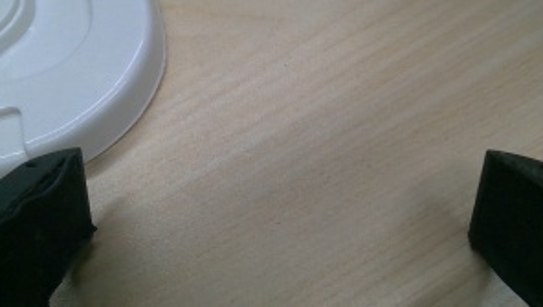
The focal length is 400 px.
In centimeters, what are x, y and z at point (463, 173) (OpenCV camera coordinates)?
(5.1, 0.5, 10.9)

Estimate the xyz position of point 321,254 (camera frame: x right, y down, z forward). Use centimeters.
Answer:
(1.2, 2.4, 9.8)

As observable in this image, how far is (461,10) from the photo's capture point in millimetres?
134

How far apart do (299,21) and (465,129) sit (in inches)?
2.32

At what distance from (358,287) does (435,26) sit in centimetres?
8.6

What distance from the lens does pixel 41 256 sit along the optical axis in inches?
2.73

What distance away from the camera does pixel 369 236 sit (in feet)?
0.330

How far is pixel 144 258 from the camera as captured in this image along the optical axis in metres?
0.095

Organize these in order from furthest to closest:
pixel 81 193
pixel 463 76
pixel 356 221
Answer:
pixel 463 76 > pixel 356 221 > pixel 81 193

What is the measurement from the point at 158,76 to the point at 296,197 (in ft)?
0.171

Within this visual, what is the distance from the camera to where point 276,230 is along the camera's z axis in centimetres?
10.0

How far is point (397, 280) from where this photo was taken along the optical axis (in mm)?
96

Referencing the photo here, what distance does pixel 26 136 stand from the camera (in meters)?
0.093

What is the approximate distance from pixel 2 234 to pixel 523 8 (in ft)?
0.520

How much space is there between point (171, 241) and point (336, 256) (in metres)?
0.040

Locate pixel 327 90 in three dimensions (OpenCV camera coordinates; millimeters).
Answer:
(16, -18, 118)

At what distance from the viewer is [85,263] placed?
9.3 centimetres

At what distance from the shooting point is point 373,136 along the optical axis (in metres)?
0.112

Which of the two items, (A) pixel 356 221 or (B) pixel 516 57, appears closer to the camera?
(A) pixel 356 221

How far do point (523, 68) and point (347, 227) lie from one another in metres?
0.076

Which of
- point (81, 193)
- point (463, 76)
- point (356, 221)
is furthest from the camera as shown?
point (463, 76)

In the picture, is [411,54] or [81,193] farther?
[411,54]

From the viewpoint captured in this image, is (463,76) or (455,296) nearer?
(455,296)
